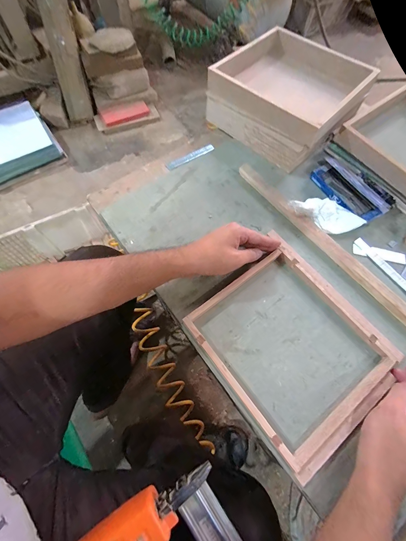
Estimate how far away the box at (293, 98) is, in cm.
48.9
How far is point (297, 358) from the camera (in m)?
0.326
